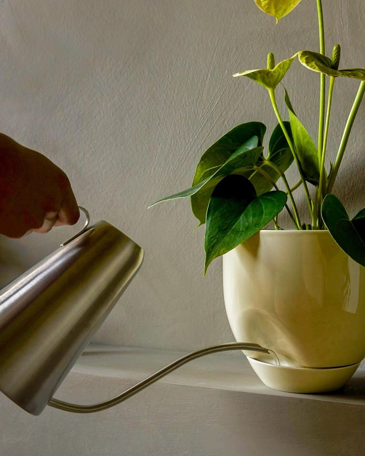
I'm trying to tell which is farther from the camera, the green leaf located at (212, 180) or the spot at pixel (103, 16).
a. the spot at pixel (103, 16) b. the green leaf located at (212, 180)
a
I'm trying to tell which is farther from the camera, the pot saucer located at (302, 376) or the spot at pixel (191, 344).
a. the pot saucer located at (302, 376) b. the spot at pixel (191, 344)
b
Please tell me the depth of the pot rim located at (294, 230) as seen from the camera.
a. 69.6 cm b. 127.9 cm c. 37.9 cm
a
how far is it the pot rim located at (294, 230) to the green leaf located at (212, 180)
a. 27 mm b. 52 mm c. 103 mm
c
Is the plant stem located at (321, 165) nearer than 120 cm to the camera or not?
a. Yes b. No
a
